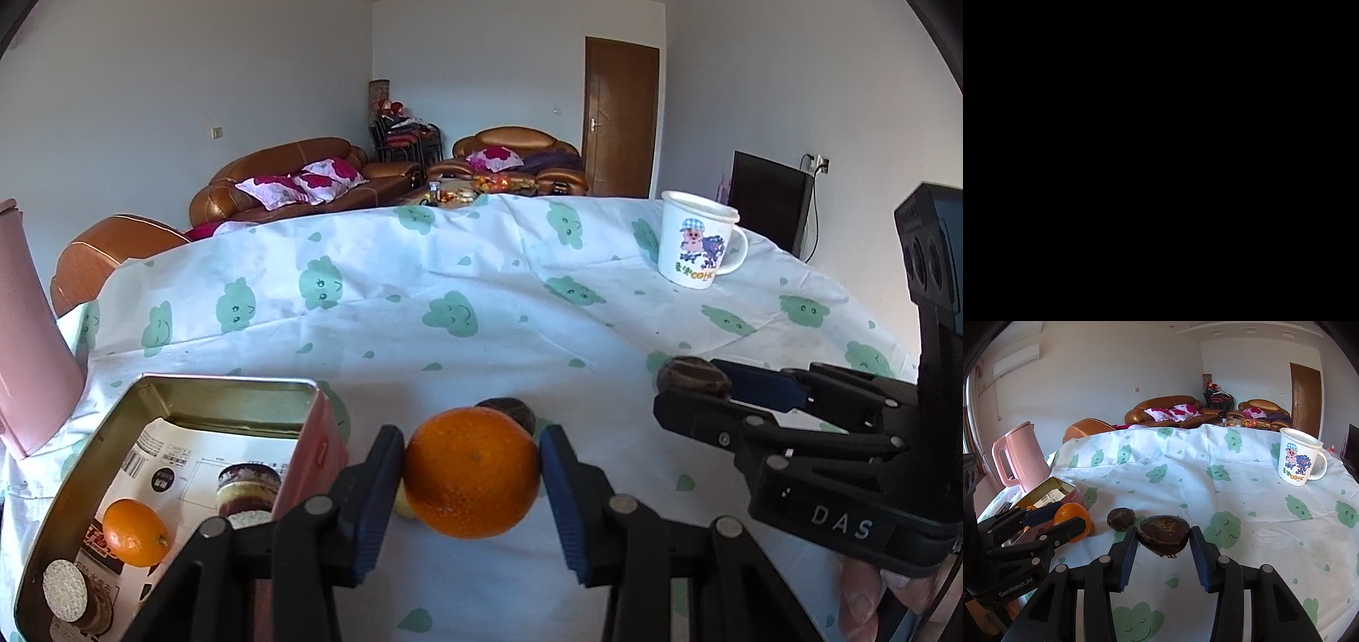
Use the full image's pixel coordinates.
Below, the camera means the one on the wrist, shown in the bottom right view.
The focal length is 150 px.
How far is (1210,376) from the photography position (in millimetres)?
3423

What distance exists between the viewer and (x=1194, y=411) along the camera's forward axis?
2856 mm

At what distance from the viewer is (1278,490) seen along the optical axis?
0.718ft

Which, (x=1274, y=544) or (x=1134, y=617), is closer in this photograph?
(x=1134, y=617)

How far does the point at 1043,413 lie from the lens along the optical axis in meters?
1.518

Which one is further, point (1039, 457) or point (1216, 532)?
point (1039, 457)

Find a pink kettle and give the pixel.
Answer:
[1021, 459]

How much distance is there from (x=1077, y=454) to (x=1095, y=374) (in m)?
2.462

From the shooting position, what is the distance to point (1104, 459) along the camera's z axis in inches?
16.10

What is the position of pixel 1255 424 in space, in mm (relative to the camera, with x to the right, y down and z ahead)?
(1260, -909, 1646)

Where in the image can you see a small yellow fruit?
(1091,530)

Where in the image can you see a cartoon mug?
(1297,459)

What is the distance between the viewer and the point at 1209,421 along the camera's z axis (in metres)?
2.734

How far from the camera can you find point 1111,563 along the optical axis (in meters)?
0.073

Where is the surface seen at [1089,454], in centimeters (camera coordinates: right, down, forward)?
(-22.8, -11.1, 42.2)

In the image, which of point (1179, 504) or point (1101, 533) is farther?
point (1179, 504)

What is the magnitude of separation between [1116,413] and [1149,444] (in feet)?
8.287

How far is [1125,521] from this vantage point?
190 mm

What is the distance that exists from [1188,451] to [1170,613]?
1.069 ft

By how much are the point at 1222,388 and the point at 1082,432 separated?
4.121 metres

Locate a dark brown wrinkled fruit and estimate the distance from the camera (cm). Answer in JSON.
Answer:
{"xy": [1163, 533], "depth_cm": 10.6}
